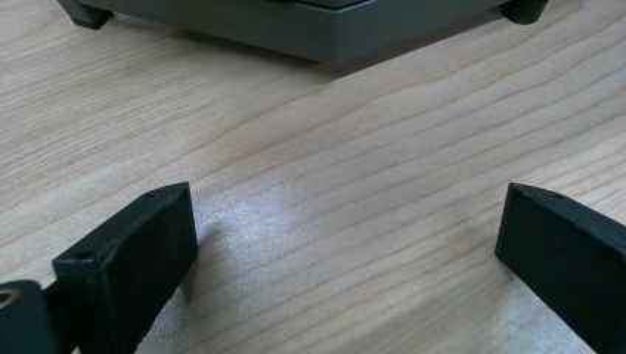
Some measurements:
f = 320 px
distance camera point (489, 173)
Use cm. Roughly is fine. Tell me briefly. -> I'd say 12 cm.
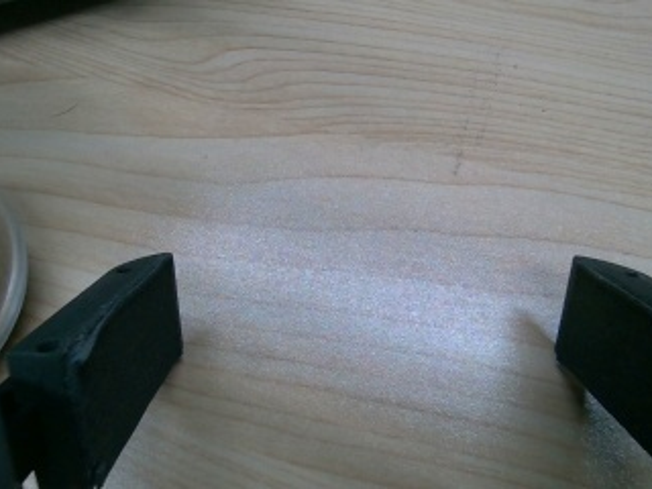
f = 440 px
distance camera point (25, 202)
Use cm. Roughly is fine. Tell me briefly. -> I'd say 17 cm.
